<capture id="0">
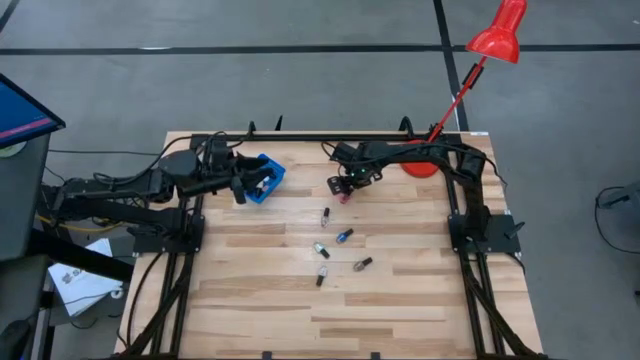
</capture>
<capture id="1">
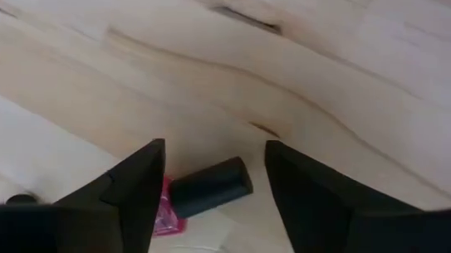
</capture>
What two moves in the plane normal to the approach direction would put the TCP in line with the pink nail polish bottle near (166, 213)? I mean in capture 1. left 21mm, then down 27mm
